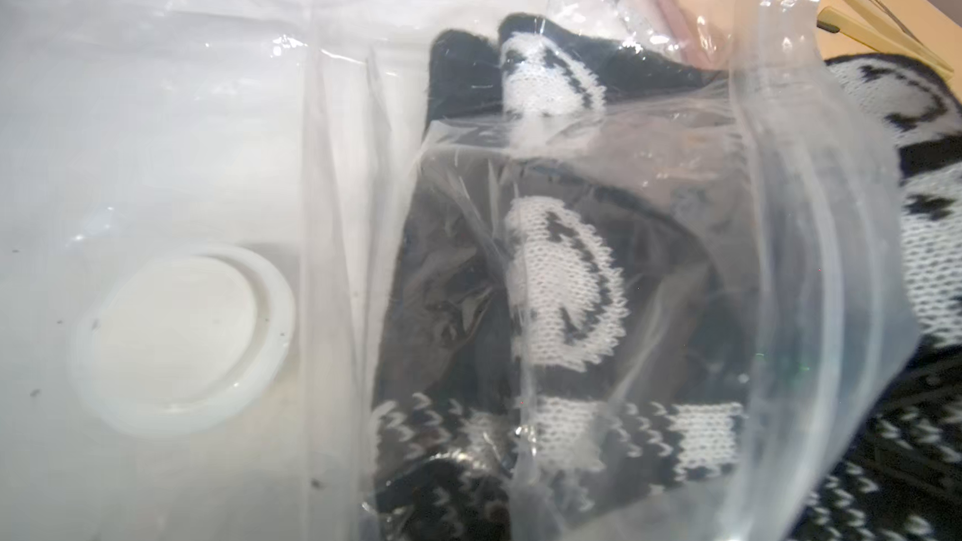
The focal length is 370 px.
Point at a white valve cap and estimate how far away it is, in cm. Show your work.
Location: (184, 340)
Endpoints: (134, 273), (237, 412)
Span in pixels = √((237 - 134)² + (412 - 273)²) = 173 px
True span ≈ 5.5 cm
Distance from the camera = focal length · true span / span in pixels = 370 · 5.5 / 173 = 11.8 cm
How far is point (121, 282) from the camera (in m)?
0.12
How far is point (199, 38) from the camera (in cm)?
16.9
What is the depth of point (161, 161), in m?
0.14
